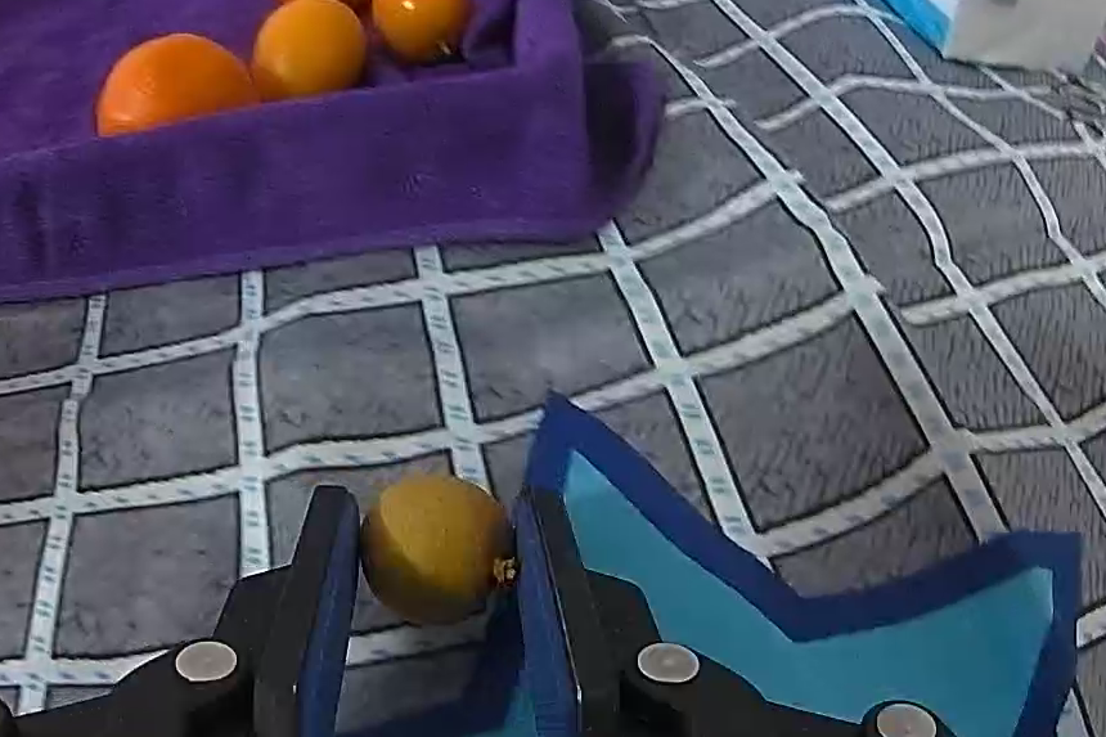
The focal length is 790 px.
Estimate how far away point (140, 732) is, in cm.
6.4
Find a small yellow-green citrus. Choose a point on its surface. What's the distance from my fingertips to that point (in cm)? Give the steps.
Where the fingertips would meet: at (444, 529), depth ≈ 12.9 cm
Small yellow-green citrus: at (434, 548), depth ≈ 11.3 cm
Ahead = object depth - fingertip depth = 11.3 - 12.9 = -1.6 cm
Right of the fingertips ≈ -0.2 cm
Down from the fingertips ≈ -0.2 cm
Total distance = √(ahead² + right² + down²) = √((-1.6)² + (-0.2)² + (-0.2)²) = 1.6 cm
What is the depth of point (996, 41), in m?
0.202
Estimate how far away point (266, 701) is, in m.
0.072
